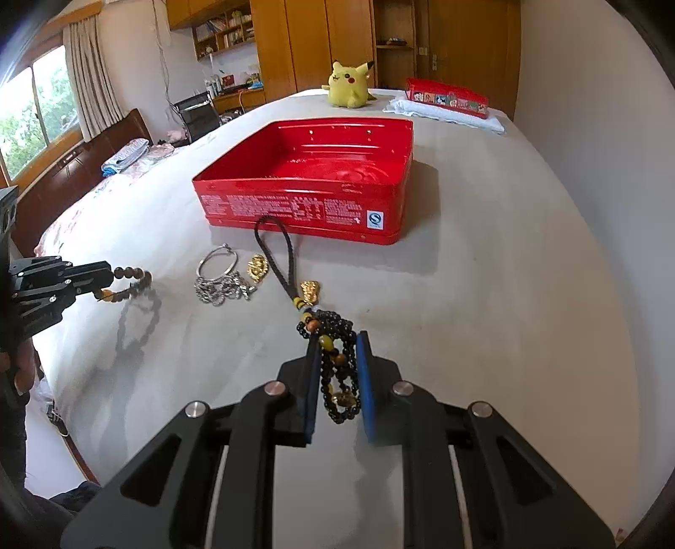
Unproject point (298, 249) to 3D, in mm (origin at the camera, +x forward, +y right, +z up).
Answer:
(257, -41, 27)

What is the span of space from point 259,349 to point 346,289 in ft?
0.287

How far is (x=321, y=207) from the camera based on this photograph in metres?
0.239

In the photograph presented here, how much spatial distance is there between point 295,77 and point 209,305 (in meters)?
2.425

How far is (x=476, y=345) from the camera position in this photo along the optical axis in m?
0.173

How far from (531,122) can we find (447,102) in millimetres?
1663

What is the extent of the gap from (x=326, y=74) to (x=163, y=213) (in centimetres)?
213.4

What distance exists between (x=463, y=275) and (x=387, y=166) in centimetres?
23.1

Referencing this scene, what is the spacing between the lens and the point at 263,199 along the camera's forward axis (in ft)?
0.824

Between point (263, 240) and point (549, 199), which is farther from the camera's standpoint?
point (549, 199)

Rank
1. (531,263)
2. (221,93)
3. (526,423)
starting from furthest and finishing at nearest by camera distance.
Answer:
(221,93)
(531,263)
(526,423)

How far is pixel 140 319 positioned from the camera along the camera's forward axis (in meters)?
0.210

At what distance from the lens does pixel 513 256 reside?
23.0 cm

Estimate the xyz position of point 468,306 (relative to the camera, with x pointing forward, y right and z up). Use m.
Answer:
(0.197, 0.108, -0.025)

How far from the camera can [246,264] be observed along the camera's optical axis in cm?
24.9

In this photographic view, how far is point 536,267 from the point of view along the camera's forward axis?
21.8 centimetres

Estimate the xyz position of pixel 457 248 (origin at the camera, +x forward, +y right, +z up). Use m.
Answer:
(0.242, 0.120, 0.029)

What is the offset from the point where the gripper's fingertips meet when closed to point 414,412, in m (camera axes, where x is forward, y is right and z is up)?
(-0.062, 0.021, -0.004)

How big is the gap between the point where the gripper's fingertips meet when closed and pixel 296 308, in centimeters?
8.9

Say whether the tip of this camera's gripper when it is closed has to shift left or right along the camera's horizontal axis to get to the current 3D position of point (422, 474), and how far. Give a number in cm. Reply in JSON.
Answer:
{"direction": "right", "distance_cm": 1.8}

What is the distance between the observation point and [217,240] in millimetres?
281

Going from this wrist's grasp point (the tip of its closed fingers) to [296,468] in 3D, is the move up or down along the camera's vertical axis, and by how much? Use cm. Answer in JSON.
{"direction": "down", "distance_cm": 8.3}

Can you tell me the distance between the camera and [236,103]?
2107 mm

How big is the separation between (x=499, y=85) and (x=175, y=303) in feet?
9.588

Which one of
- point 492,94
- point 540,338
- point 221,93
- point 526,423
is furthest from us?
point 221,93

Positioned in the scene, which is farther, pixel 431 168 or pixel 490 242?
pixel 431 168

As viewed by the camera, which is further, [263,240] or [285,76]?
[285,76]
